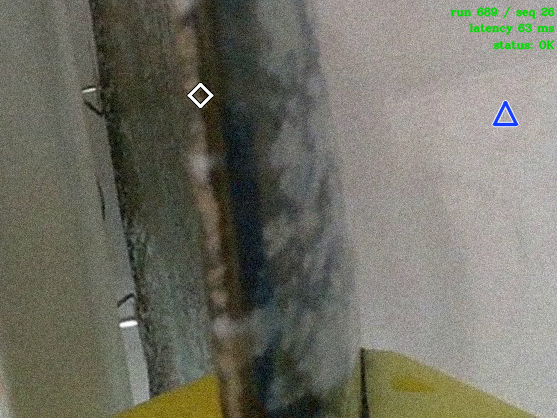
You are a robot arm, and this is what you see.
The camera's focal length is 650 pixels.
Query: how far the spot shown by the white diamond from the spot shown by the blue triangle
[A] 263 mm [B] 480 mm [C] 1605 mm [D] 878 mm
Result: [A]
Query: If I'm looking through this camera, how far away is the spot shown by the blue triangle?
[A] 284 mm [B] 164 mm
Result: [A]
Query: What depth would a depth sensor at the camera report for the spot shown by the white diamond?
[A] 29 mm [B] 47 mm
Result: [B]
